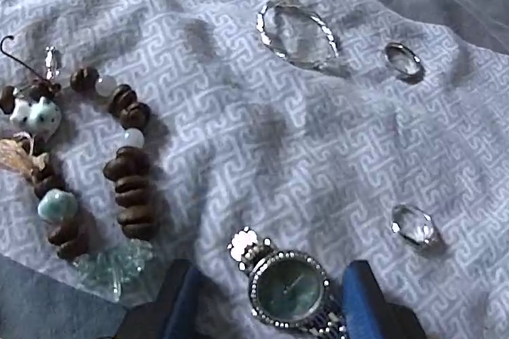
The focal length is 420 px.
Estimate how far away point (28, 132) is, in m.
0.120
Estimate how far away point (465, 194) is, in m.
0.157
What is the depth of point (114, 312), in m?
0.102
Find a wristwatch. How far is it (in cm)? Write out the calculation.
Location: (290, 291)
Edges: (282, 329), (320, 264)
Span in the image = sqrt((320 - 282)^2 + (329 - 264)^2) = 75 px
Actual span: about 2.1 cm
Distance from the camera = focal length * actual span / span in the image = 420 * 2.1 / 75 = 11.8 cm
